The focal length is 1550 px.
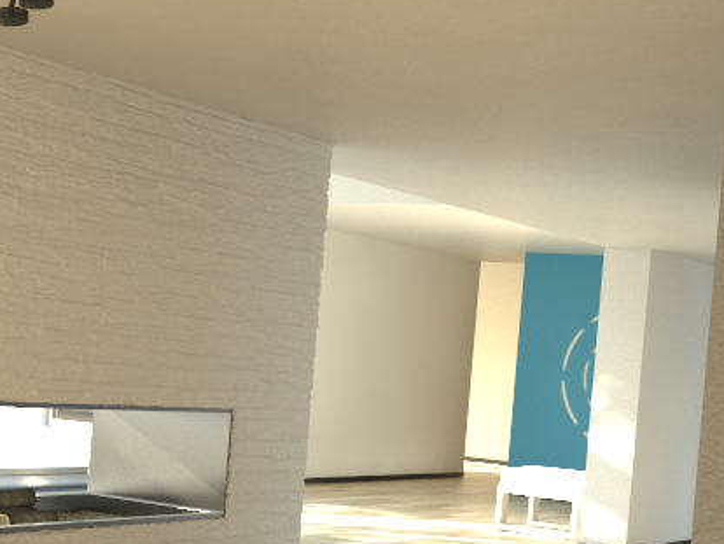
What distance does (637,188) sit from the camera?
6.79 meters

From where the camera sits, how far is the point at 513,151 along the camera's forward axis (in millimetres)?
6005

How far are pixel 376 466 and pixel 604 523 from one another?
4705mm

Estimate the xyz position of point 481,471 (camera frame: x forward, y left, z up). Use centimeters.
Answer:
(1681, -131, -218)

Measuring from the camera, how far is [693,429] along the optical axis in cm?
1054

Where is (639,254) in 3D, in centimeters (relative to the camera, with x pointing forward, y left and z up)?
(977, -175, 11)

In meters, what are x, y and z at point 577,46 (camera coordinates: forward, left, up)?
(4.02, -0.56, 0.58)

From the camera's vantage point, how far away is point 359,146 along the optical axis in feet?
20.5

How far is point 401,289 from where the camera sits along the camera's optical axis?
1445cm

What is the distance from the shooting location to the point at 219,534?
5.73 meters

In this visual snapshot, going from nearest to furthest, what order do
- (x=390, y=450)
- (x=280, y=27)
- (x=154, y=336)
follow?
(x=280, y=27), (x=154, y=336), (x=390, y=450)

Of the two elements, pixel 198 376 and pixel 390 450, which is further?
pixel 390 450

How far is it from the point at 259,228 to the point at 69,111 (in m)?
1.08

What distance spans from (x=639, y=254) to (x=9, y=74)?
5.76 metres

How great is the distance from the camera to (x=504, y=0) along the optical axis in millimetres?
3608

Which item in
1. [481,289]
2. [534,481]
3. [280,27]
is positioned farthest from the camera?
[481,289]

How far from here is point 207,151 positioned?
5.59 metres

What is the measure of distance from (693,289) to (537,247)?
10.2 feet

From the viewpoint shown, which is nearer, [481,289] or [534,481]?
[534,481]

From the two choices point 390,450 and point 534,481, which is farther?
point 390,450

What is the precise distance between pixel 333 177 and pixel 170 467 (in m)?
5.37

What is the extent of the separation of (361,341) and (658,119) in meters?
9.01

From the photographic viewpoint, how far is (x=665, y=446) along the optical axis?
10115 millimetres
